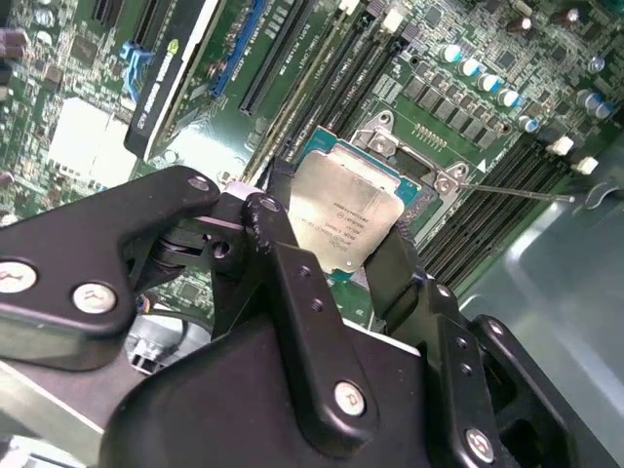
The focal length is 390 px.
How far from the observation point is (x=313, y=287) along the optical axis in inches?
3.33

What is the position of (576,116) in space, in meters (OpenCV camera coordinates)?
(0.151, -0.065, 0.217)

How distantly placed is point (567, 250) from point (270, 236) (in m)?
0.201

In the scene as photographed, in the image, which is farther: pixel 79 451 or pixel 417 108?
pixel 417 108

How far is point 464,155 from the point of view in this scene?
0.227 m

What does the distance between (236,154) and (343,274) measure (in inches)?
4.22

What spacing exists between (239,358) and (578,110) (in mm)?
238

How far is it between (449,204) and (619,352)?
11.2cm

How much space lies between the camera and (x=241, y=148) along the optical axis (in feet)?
0.743

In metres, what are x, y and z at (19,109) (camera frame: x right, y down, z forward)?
(-0.165, -0.069, 0.216)

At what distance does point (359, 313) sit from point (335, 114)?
14.4 centimetres

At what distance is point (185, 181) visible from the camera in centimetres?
10.5

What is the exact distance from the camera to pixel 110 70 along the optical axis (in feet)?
0.678

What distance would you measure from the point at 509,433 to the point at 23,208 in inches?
11.19

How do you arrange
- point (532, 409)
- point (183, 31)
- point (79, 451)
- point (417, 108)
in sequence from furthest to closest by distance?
point (417, 108)
point (183, 31)
point (532, 409)
point (79, 451)

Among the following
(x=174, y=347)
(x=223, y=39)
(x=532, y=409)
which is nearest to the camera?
(x=532, y=409)

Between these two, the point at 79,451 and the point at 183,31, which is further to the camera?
the point at 183,31

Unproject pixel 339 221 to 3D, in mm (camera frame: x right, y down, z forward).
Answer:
(11, -4, 148)

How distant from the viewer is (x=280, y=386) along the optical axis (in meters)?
0.068

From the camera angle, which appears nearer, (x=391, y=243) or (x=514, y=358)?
(x=514, y=358)

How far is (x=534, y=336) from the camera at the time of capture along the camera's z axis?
0.209 m

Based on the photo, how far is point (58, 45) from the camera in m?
0.201

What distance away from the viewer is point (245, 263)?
0.351 ft
